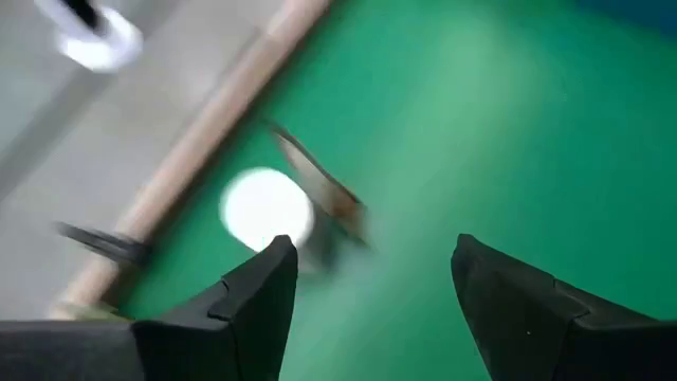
| the white-capped jar near (267, 209) lateral offset from jaws | Left by 5.3 cm. |
| the white-capped jar near (267, 209) along-axis distance ahead of gripper | 8.4 cm. |
